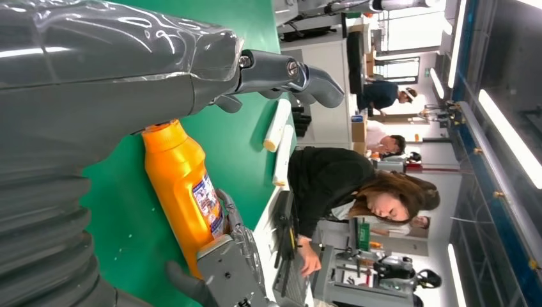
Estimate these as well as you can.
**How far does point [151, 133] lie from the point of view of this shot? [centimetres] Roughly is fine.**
35

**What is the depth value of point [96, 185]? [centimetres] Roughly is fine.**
32

